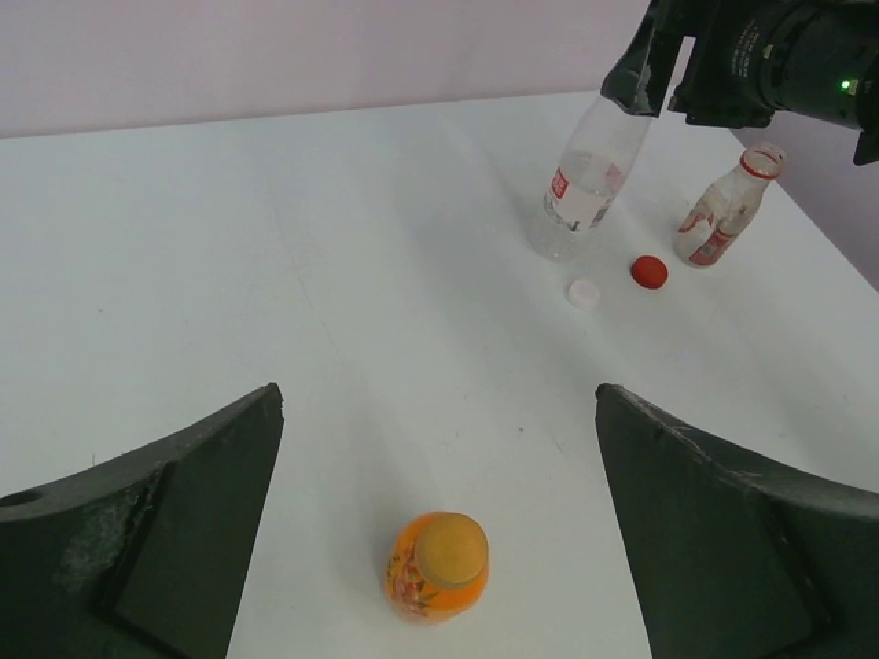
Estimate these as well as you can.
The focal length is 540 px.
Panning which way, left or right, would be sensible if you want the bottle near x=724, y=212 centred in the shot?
right
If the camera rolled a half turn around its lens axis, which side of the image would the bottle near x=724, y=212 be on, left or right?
left
